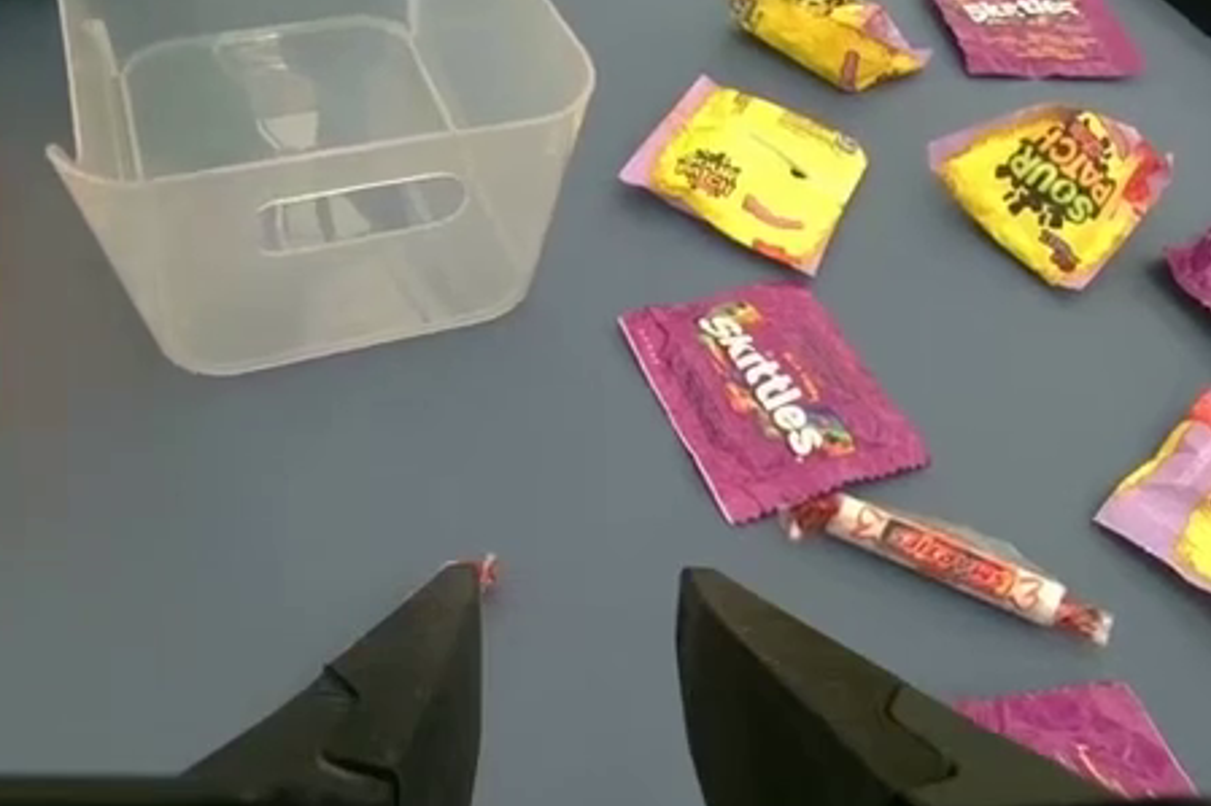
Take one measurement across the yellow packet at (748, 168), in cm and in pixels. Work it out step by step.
Physical size ≈ 7.5 cm
Edge pixels: (660, 125), (839, 212)
Size in the image = √((839 − 660)² + (212 − 125)²) = 199 px
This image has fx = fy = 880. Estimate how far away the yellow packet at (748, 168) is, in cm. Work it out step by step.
Depth = focal length × physical size / size in the image = 880 × 7.5 / 199 = 33.2 cm
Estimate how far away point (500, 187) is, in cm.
23.5
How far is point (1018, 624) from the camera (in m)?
0.241
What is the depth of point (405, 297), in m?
0.262
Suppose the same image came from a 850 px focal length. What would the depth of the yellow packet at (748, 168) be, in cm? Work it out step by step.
Depth = focal length × physical size / size in the image = 850 × 7.5 / 199 = 32.0 cm
